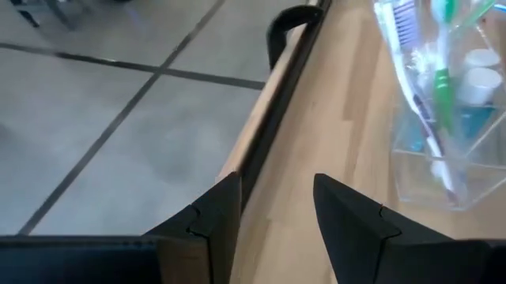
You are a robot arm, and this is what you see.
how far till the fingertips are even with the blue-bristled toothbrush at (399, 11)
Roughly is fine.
That'd be 7 cm.
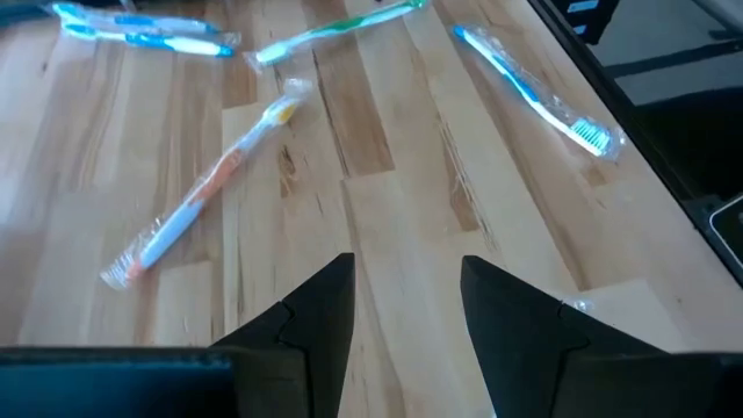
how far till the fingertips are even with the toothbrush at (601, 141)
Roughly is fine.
That'd be 17 cm.
